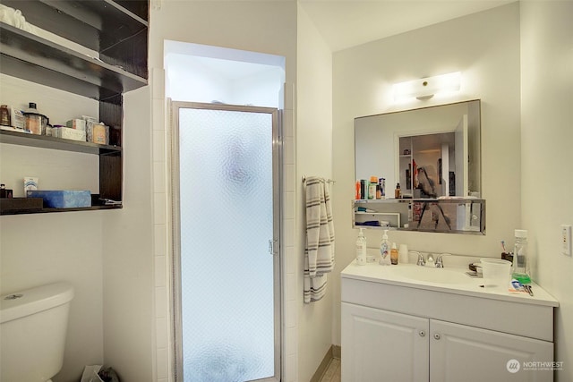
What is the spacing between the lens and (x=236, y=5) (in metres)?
1.48

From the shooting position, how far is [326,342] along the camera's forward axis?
2.01 metres

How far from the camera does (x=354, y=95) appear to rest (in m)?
2.02

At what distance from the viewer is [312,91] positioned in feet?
5.86

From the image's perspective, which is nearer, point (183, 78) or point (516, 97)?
point (516, 97)

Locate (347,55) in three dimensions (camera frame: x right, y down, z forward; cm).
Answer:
(49, -108, 204)

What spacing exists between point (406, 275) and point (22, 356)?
1980 mm

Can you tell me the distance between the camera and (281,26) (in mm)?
1547

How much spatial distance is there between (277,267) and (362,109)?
4.42 feet

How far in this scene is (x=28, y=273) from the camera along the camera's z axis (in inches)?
49.3

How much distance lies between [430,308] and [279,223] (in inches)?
37.4

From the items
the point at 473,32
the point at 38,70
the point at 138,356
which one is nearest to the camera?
the point at 38,70

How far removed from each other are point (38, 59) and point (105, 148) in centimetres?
43

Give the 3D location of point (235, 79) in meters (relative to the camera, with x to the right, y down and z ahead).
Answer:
(-0.47, -1.04, 2.38)

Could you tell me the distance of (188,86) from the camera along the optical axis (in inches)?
82.3

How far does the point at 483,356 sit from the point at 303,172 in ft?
4.35

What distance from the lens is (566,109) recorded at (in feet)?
3.44

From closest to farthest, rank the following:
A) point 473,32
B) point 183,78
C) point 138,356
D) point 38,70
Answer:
1. point 38,70
2. point 138,356
3. point 473,32
4. point 183,78

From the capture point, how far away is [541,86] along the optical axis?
4.19 ft

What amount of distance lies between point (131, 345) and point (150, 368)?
0.18 metres

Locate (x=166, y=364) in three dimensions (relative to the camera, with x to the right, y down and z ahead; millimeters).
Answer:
(-647, 940, 1389)

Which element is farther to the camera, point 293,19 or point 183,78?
point 183,78

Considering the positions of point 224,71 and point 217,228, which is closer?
point 217,228
